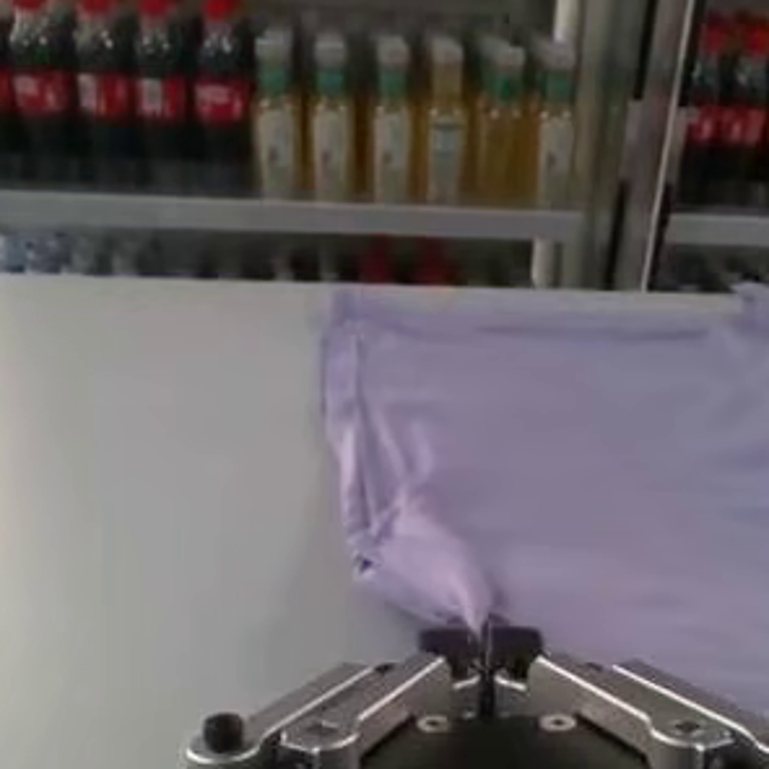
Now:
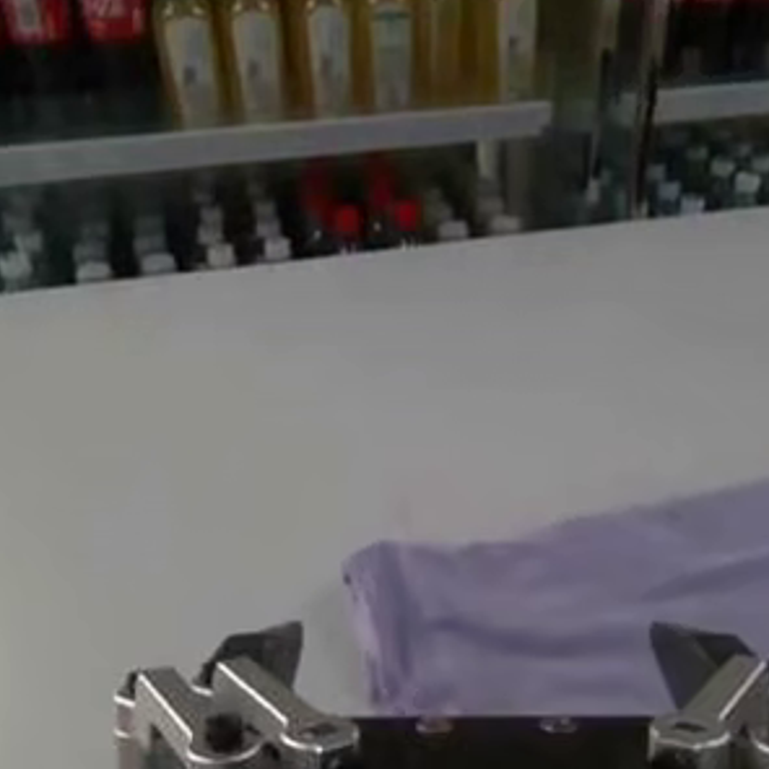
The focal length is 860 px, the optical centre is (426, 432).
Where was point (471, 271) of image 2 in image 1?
[406, 304]
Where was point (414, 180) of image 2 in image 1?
[463, 269]
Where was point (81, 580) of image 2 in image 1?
[34, 435]
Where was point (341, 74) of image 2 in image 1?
[399, 169]
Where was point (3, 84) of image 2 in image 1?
[126, 147]
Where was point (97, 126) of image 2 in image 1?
[194, 188]
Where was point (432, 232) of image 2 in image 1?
hidden
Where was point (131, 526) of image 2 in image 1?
[80, 412]
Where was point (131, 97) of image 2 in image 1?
[225, 169]
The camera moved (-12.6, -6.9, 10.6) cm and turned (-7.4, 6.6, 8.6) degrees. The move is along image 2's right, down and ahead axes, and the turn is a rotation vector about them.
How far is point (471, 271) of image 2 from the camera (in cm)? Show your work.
Match in image 1: (406, 304)
Lens distortion: small
With the camera's turn undone = (406, 304) rotated by (7.4, -6.6, -8.6) degrees = (276, 198)
Parallax in x = 276 − 471 = -195 px
Pixels from centre = 276 − 426 = -150 px
Depth = (focal length × move right − pixels from centre × move ahead) / parallax = (860 × (-12.6) − (-150) × 10.6) / (-195) = (-10836 − (-1590)) / (-195) = -9246 / (-195) = 47.4 cm
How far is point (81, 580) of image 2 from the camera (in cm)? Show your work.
Match in image 1: (34, 435)
Lens distortion: small
With the camera's turn undone = (34, 435) rotated by (7.4, -6.6, -8.6) degrees = (-98, 391)
Parallax in y = 391 − 580 = -189 px
Pixels from centre = 391 − 432 = -41 px
Depth = (focal length × move down − pixels from centre × move ahead) / parallax = (860 × (-6.9) − (-41) × 10.6) / (-189) = (-5934 − (-434.6)) / (-189) = -5499.4 / (-189) = 29.1 cm
